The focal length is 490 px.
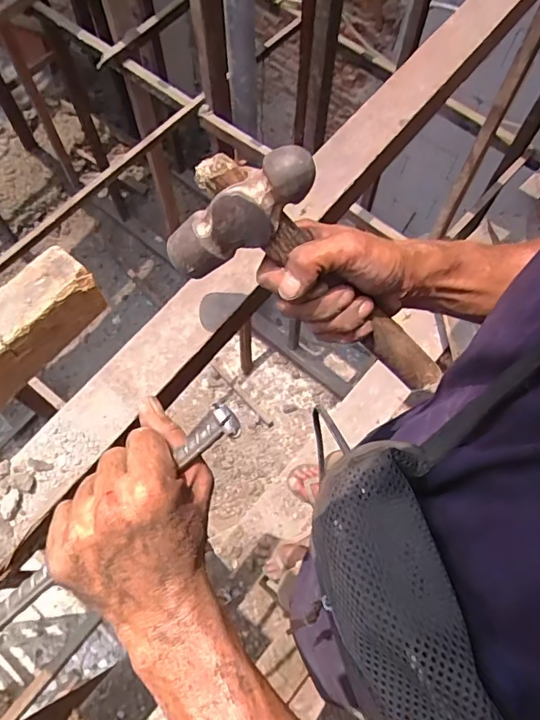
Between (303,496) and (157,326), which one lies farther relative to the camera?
(303,496)

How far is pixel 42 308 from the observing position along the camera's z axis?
0.418 meters

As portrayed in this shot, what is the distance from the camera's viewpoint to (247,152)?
89.97 inches

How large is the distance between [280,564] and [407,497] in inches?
45.32

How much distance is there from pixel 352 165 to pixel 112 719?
55.34 inches

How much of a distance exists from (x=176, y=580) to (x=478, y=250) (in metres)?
0.324

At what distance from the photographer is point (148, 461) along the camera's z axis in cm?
27.6

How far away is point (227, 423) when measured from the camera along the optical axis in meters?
0.299

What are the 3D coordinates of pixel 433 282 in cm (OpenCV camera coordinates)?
(12.8, -6.0, 38.4)

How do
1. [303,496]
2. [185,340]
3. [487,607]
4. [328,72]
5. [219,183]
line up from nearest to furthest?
[487,607] → [219,183] → [185,340] → [303,496] → [328,72]

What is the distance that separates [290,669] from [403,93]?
4.064 ft

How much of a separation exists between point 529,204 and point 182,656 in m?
1.992

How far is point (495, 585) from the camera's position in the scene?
0.700ft

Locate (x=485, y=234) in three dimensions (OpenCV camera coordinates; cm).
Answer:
(79.3, -46.0, 181.2)

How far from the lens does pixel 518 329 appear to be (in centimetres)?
27.3

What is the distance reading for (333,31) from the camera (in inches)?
63.63

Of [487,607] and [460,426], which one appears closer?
[487,607]

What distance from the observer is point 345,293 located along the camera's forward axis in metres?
0.352

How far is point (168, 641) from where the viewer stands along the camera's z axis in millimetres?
275

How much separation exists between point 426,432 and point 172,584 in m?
0.221

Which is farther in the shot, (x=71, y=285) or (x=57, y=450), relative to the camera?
(x=71, y=285)

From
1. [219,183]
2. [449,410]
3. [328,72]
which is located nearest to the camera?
[219,183]

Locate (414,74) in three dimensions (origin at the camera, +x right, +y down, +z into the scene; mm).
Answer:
(157, -310, 537)
